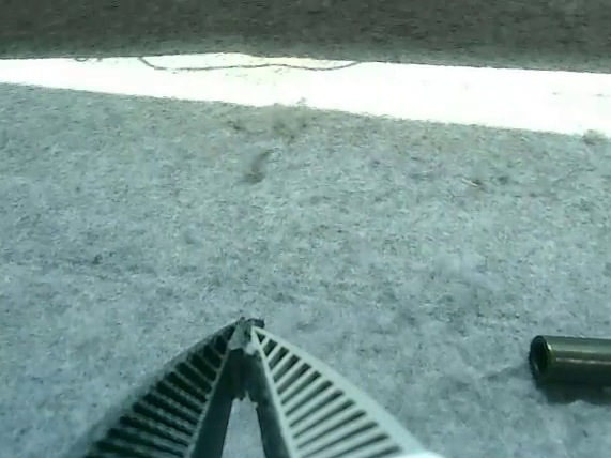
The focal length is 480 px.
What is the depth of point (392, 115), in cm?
29.8
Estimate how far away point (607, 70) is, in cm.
31.3
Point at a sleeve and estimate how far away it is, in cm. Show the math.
Location: (574, 361)
Edge pixels: (571, 384), (574, 337)
Span in the image = √((574 - 571)² + (384 - 337)²) = 47 px
Real span ≈ 1.8 cm
Depth = focal length × real span / span in the image = 480 × 1.8 / 47 = 18.4 cm
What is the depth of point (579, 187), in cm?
25.3
